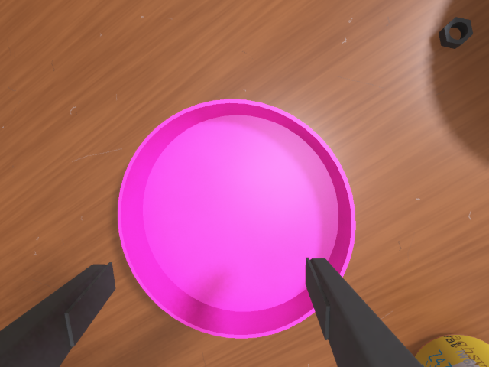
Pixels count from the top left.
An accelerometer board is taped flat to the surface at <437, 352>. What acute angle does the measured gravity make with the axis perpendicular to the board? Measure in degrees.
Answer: 90
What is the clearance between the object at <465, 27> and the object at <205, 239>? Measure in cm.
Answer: 8.5
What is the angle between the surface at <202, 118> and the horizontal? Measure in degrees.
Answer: 76
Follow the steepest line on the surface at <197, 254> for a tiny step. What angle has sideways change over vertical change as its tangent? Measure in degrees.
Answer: 90
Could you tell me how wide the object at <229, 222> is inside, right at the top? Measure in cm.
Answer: 13.1
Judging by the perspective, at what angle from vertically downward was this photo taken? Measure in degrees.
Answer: 10
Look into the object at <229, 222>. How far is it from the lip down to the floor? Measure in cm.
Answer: 1.9
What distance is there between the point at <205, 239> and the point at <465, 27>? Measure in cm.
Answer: 18.7
